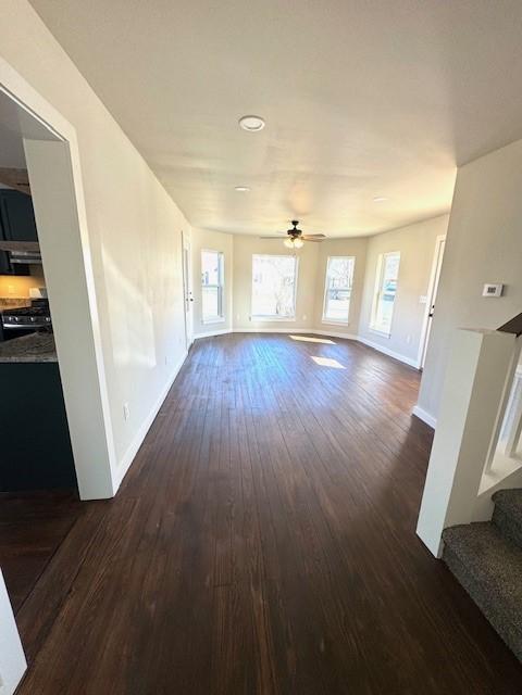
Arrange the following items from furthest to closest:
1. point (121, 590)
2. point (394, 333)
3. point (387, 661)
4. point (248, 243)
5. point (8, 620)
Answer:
point (248, 243) > point (394, 333) > point (121, 590) > point (387, 661) > point (8, 620)

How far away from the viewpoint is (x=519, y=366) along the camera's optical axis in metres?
2.02

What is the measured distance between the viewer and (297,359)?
17.2 feet

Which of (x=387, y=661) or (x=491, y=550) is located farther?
(x=491, y=550)

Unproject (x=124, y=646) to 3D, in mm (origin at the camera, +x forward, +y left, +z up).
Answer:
(1125, 537, -1179)

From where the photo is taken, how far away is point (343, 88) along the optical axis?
5.08 ft

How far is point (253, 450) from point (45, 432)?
150 cm

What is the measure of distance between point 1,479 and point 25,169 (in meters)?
2.27

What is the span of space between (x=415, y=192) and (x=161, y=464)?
3.85 m

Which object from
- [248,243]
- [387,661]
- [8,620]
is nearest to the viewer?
[8,620]

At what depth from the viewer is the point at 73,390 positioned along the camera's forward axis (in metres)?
1.65

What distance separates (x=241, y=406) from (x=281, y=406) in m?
0.45

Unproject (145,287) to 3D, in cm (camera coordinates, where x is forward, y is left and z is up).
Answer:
(264, 107, 56)

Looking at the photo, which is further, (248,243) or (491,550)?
(248,243)

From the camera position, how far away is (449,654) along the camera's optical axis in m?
1.14

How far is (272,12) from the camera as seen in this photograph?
112 cm

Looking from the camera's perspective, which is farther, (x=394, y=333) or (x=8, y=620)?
(x=394, y=333)

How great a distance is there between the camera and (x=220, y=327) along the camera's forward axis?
281 inches

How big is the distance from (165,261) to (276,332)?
4.48 meters

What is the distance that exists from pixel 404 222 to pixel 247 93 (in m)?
4.22

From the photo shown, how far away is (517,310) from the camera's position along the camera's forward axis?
211cm

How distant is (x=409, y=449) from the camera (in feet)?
8.45

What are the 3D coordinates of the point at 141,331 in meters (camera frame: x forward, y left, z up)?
(2.55, 1.06, 0.14)
